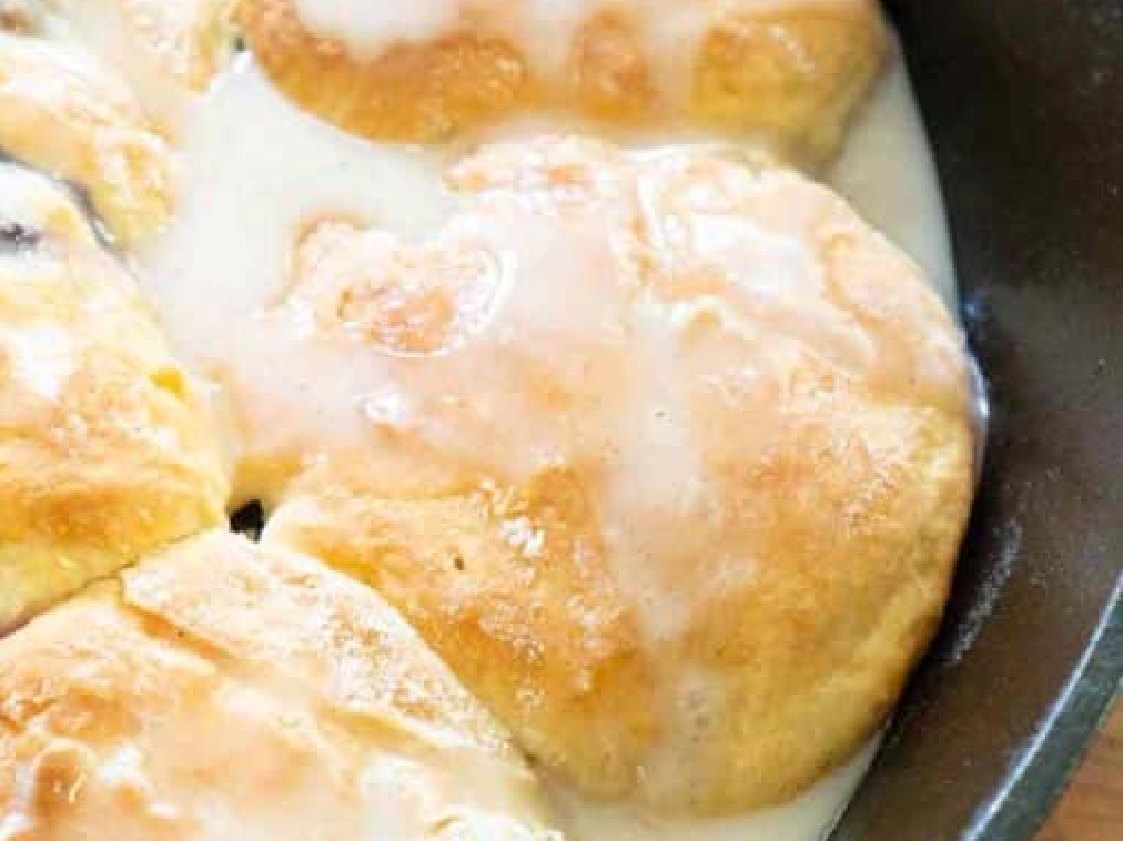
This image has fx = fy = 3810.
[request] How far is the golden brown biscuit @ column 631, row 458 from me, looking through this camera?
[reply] That's 35.6cm.
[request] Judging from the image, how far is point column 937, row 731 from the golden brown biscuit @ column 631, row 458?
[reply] Roughly 3.9cm in a straight line.
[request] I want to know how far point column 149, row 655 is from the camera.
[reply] Looks like 33.7cm.
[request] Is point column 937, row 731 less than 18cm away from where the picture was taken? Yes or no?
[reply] No
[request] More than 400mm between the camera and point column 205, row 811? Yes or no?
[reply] No
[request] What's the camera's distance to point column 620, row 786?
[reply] Roughly 35.3cm from the viewpoint.
